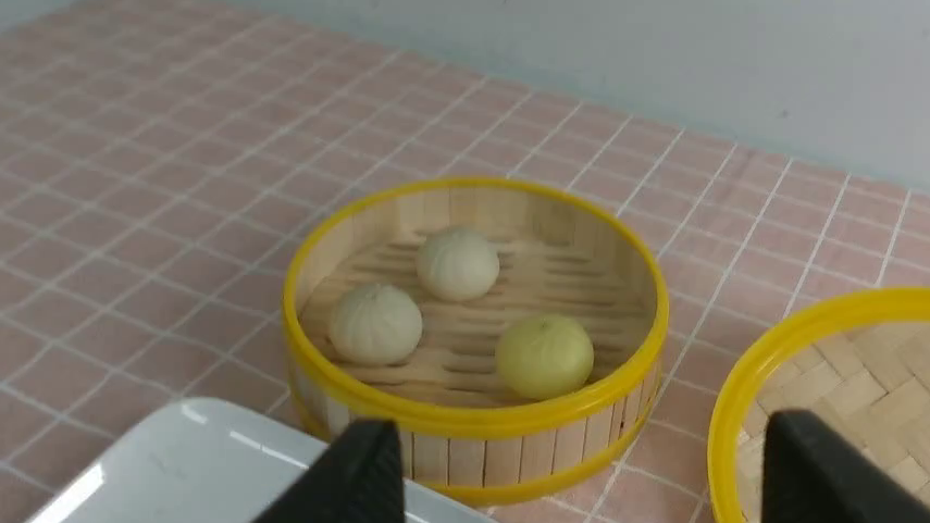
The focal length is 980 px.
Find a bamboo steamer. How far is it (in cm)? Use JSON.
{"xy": [495, 446], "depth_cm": 50.0}
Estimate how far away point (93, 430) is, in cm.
55.9
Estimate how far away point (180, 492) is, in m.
0.516
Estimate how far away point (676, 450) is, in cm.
56.2
